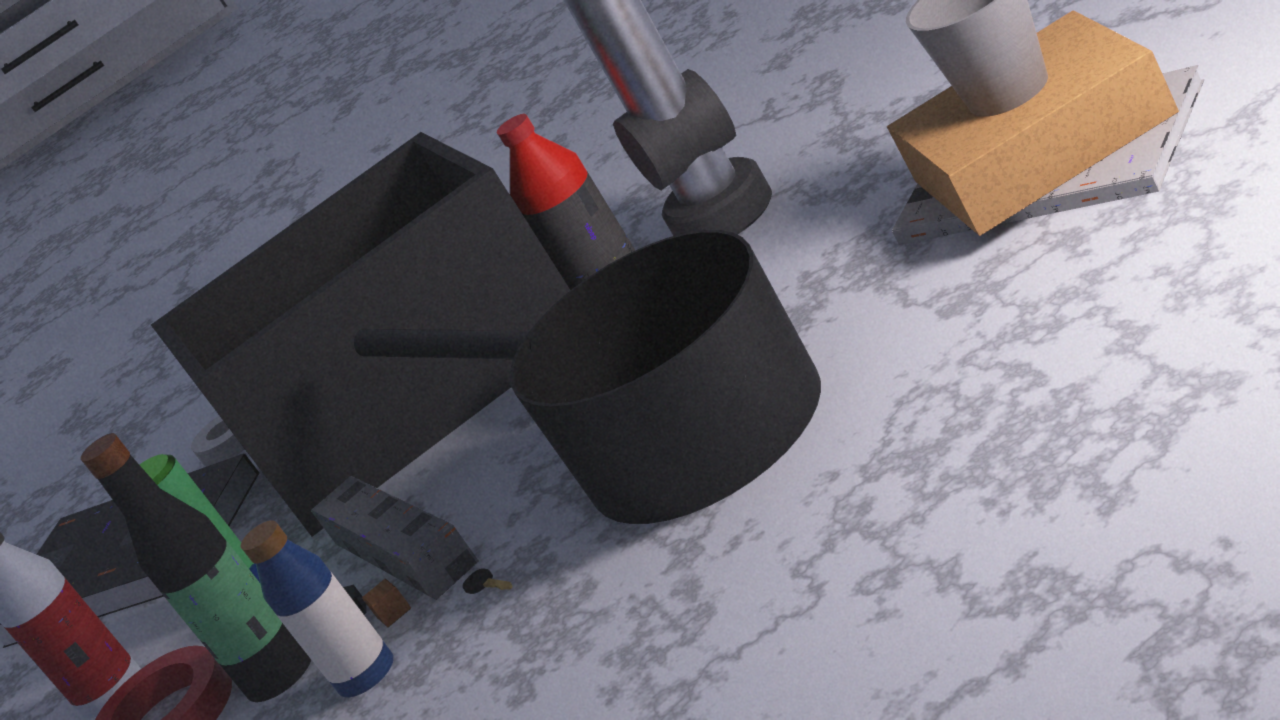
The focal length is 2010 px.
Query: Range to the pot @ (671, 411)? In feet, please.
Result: 4.5
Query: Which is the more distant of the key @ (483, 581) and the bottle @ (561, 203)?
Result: bottle
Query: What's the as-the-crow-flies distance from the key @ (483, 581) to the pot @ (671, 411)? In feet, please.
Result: 0.7
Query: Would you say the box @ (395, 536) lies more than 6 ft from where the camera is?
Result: no
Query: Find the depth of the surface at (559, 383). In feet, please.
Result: 5.0
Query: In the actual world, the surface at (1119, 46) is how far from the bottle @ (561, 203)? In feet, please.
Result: 1.6
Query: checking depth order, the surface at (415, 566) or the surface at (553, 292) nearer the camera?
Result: surface at (415, 566)
